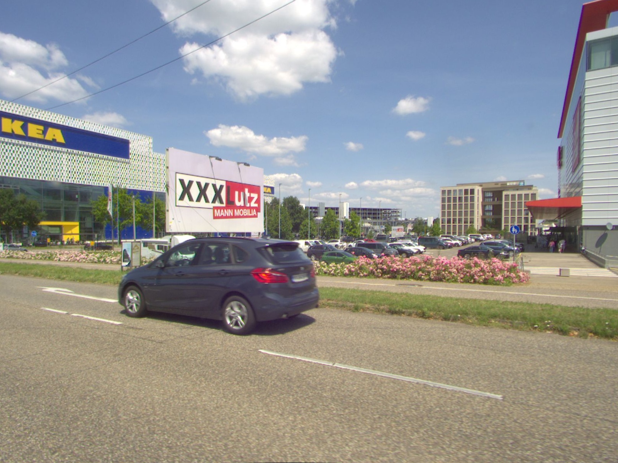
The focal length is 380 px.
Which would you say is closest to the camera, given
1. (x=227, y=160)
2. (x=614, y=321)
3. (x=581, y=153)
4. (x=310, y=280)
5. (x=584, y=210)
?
(x=310, y=280)

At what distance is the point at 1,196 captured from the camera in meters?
70.4

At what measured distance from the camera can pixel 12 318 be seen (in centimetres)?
707

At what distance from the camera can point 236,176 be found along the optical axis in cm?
2367

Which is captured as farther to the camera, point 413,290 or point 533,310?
point 413,290

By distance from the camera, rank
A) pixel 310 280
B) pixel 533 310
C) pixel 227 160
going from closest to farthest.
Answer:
1. pixel 310 280
2. pixel 533 310
3. pixel 227 160

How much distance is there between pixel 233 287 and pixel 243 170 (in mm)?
19055

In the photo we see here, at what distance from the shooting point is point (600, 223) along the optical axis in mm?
45138

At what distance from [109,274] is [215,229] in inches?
350

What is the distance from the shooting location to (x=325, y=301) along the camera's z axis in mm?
6221

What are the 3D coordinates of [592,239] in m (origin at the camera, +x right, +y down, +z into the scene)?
(32.66, 0.93, 45.65)

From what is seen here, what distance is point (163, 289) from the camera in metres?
6.94

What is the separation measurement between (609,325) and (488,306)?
1.90 meters

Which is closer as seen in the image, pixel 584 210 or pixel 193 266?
pixel 193 266

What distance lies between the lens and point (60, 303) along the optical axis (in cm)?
879

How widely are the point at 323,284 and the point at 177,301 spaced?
8.66ft

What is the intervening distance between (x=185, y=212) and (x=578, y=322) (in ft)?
58.3

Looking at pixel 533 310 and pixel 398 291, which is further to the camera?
pixel 398 291

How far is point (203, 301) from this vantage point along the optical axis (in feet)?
21.0

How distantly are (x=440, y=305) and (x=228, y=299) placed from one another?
4404mm

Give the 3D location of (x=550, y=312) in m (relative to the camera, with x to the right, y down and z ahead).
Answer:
(4.36, 1.42, 7.10)

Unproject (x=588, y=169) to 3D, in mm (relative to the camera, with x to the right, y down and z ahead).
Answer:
(32155, -6915, 45677)

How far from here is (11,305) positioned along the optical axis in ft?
27.4
